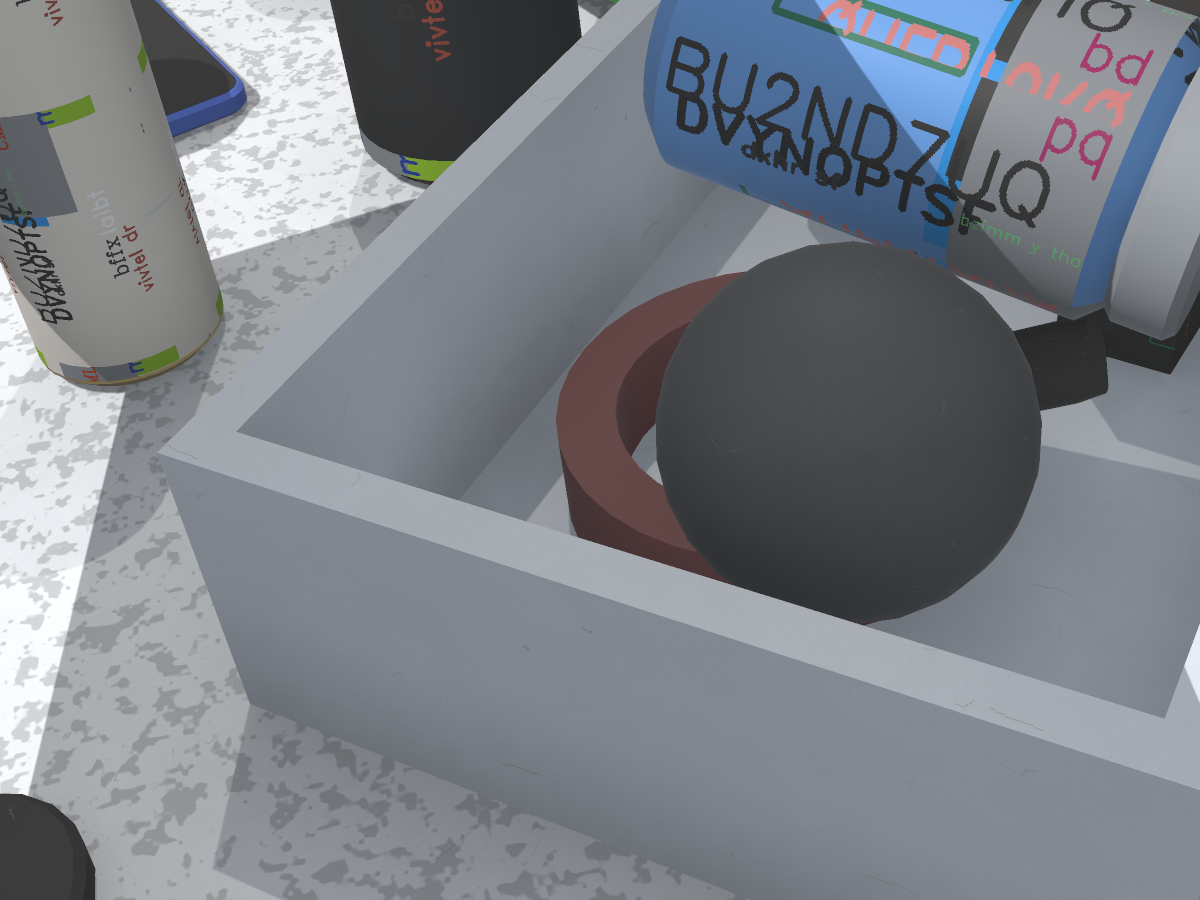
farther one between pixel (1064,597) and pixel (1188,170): Pixel (1064,597).
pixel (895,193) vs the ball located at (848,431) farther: Pixel (895,193).
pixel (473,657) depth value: 321 mm.
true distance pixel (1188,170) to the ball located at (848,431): 87 mm.
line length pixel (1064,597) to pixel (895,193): 98 mm.
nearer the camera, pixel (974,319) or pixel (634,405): Pixel (974,319).
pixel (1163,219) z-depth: 322 mm.
